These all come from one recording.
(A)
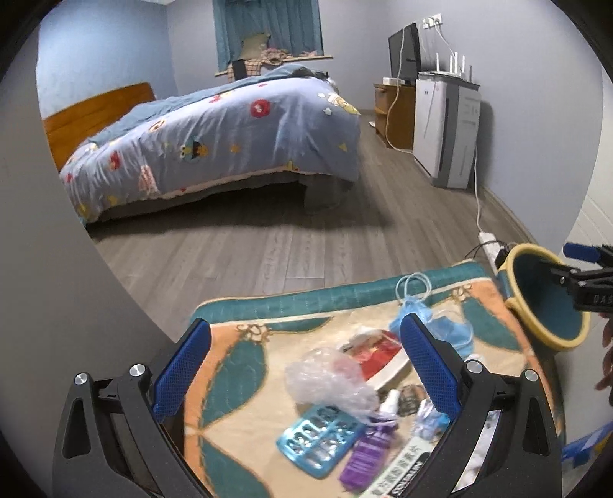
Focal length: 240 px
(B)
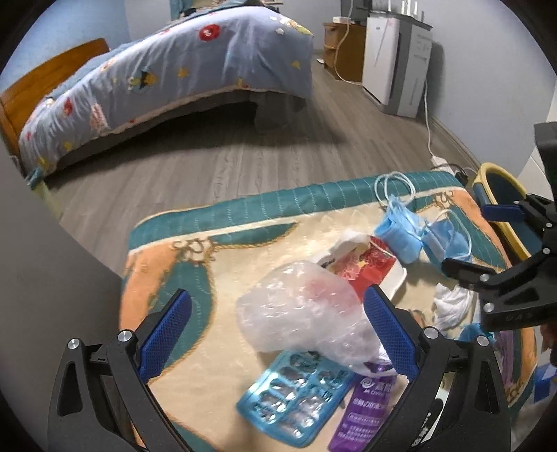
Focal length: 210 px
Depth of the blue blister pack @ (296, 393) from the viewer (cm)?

approximately 13.1 cm

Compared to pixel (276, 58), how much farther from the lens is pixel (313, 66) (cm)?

approximately 112.2 cm

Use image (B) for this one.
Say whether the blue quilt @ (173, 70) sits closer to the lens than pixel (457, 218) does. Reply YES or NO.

NO

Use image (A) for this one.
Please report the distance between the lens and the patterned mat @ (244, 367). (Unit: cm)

approximately 28.2 cm

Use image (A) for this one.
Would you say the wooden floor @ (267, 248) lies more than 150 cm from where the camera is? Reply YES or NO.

NO

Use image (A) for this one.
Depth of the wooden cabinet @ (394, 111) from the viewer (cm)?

approximately 137.7 cm

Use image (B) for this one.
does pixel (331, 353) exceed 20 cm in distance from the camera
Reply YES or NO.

NO

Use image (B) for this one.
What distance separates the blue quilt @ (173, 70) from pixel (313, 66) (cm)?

approximately 168.4 cm

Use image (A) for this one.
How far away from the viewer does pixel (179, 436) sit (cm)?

approximately 21.3 cm

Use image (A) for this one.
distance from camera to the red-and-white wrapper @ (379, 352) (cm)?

approximately 26.2 cm

